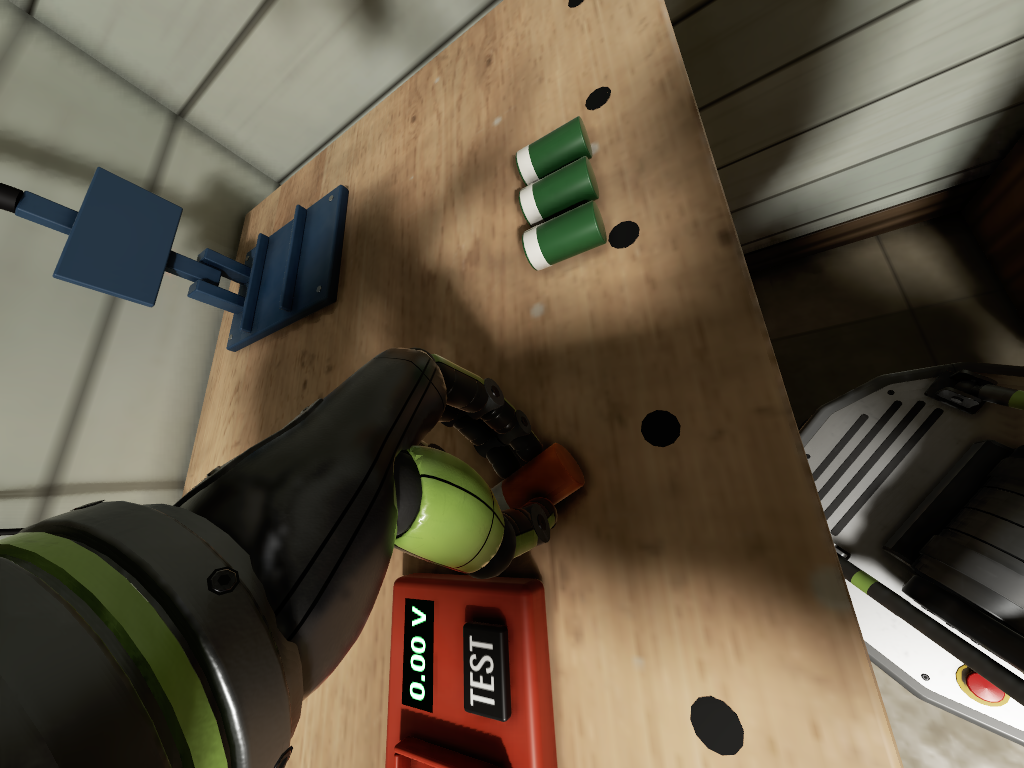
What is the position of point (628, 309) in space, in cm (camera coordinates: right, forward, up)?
(6.7, 20.7, 4.3)

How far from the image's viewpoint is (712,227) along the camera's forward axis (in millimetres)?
194

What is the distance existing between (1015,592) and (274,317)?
91.4 cm

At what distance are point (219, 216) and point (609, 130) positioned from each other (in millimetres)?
605

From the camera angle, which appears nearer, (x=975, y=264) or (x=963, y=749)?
(x=963, y=749)

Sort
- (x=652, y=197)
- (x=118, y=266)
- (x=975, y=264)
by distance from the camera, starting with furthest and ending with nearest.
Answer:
(x=975, y=264)
(x=118, y=266)
(x=652, y=197)

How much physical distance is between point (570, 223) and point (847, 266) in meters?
1.051

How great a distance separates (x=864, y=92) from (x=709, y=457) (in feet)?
2.517

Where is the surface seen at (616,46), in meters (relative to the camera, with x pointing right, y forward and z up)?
(0.076, 0.262, 0.245)

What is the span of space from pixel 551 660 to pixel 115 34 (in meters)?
0.803

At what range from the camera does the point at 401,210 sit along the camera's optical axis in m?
0.354

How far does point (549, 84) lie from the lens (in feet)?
0.949

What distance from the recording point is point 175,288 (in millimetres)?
487

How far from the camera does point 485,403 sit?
0.560ft

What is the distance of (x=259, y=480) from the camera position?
7.0 centimetres

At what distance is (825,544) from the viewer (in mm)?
141

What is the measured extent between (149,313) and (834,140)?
1.091 m

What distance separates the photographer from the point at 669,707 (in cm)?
15.3

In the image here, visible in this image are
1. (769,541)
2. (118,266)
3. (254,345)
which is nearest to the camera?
(769,541)

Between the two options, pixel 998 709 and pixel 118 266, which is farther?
pixel 998 709

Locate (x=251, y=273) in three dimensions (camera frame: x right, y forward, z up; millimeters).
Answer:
(-323, 447, 137)

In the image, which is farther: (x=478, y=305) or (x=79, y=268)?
(x=79, y=268)

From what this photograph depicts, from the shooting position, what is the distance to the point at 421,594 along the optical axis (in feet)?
0.671
